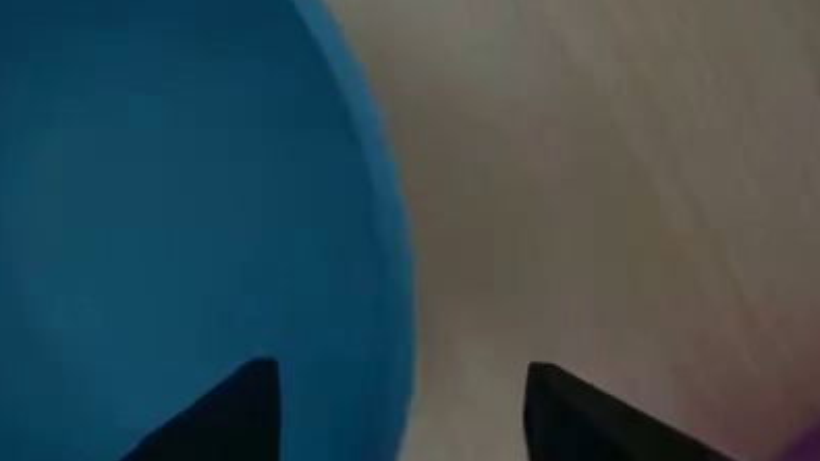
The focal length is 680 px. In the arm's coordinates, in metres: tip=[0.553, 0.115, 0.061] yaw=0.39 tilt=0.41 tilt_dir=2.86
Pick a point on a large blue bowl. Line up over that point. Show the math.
Large blue bowl: pixel (30, 190)
Spot straight below the gripper: (447, 332)
Offset right in the image ~ -0.093 m
Offset up in the image ~ 0.032 m
Image right, in the arm's axes = (cos(yaw), sin(yaw)) = (cos(0.39), sin(0.39)) = (0.925, 0.380)
Image up, in the arm's axes = (-sin(yaw), cos(yaw)) = (-0.380, 0.925)
Move = offset right * image right + offset up * image up = -0.093 * (0.925, 0.380) + 0.032 * (-0.380, 0.925) = (-0.098, -0.006) m
New position = tip + move = (0.553, 0.115) + (-0.098, -0.006) = (0.455, 0.109) m
Length of the move = sqrt((-0.098)**2 + (-0.006)**2) = 0.098 m
Lined up already (within 0.02 m)? 0.098 >= 0.02, so no
